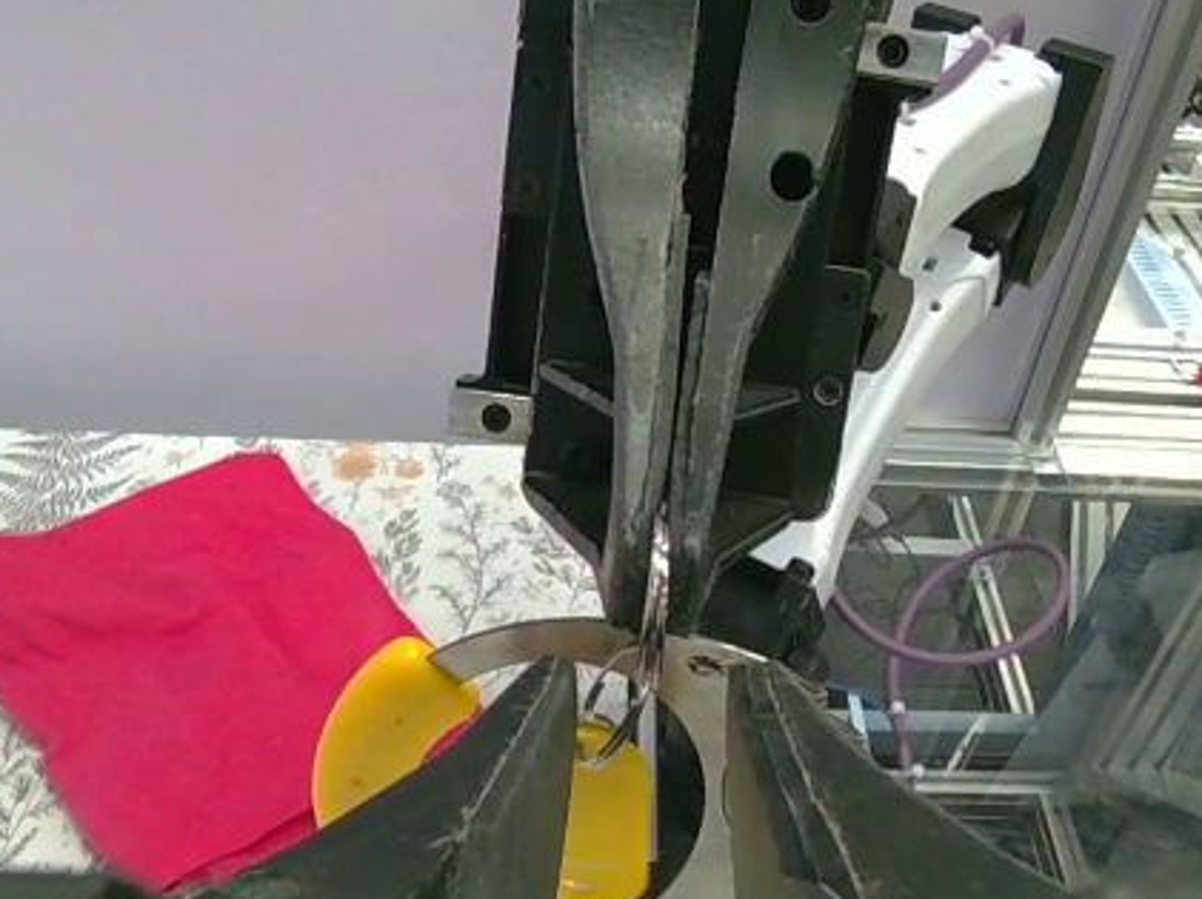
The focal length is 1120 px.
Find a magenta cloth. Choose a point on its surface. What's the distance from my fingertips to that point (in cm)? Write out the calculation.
Where the fingertips would meet: at (644, 684), depth ≈ 14.9 cm
Magenta cloth: at (172, 637), depth ≈ 61.2 cm
Forward = object depth − fingertip depth = 61.2 − 14.9 = 46.3 cm
Right of the fingertips ≈ -27.3 cm
Down from the fingertips ≈ 3.2 cm
Total distance = √(forward² + right² + down²) = √(46.3² + (-27.3)² + 3.2²) = 53.8 cm
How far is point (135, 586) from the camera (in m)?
0.630
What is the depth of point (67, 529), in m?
0.678
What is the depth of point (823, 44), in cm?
18.4
